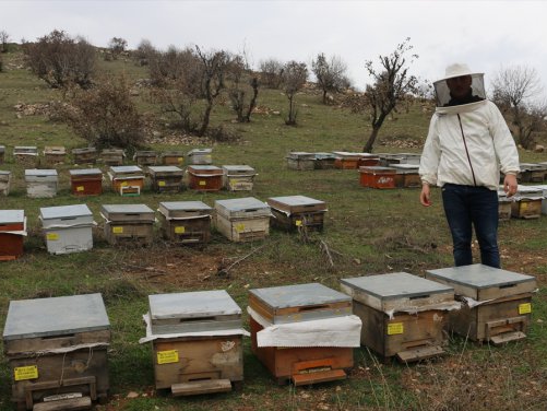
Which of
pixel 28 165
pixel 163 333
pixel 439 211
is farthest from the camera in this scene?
pixel 28 165

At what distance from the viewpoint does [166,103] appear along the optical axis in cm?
2632

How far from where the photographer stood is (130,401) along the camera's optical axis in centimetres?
380

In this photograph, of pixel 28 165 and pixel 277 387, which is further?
pixel 28 165

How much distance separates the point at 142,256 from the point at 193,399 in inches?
161

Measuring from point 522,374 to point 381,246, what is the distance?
170 inches

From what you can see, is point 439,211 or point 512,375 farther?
point 439,211

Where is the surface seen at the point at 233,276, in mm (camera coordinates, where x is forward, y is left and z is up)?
(6950, 487, -853)

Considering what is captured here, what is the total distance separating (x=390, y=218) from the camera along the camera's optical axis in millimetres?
10664

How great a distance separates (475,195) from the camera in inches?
194

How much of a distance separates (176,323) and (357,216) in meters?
7.40

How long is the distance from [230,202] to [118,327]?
12.6 feet

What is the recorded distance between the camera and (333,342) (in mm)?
3926

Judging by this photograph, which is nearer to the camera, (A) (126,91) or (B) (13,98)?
(A) (126,91)

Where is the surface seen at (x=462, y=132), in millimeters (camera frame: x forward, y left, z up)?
(4916, -1644, 632)

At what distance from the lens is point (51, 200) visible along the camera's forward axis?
37.8 ft

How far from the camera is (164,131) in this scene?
2399cm

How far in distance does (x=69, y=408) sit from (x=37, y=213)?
7.47 meters

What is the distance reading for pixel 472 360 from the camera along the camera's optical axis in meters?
4.25

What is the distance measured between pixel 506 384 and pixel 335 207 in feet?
26.6

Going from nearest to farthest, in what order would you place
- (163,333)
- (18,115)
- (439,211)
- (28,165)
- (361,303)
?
(163,333) < (361,303) < (439,211) < (28,165) < (18,115)

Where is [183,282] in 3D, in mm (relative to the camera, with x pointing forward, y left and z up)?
(6757, 1048, -903)

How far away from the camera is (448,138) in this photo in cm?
501
